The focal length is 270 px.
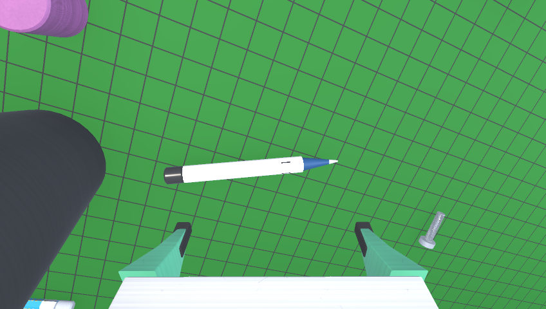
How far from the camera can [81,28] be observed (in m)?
0.14

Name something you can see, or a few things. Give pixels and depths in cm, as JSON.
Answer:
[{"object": "pen", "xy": [241, 169], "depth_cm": 16.7}, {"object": "bolt", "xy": [432, 232], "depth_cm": 21.4}, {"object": "cylinder", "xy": [44, 17], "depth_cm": 10.7}]

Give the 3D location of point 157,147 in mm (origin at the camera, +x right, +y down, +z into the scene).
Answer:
(-70, -4, 165)

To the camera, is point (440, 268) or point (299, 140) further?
point (440, 268)

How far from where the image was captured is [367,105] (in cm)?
17.7

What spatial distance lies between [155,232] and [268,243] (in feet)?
0.26

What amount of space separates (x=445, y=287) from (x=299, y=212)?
171mm

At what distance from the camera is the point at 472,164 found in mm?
207

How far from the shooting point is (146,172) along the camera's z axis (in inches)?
6.64

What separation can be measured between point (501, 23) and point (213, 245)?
0.24m

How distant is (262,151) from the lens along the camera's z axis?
0.18m

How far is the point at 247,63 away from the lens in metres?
0.16

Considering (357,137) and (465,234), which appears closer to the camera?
(357,137)

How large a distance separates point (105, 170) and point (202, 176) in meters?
0.06

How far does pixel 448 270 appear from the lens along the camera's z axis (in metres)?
0.24

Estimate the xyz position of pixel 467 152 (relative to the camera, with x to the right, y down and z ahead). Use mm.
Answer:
(146, -2, 203)

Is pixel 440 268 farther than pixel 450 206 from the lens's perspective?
Yes

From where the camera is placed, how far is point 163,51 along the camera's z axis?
14.8cm
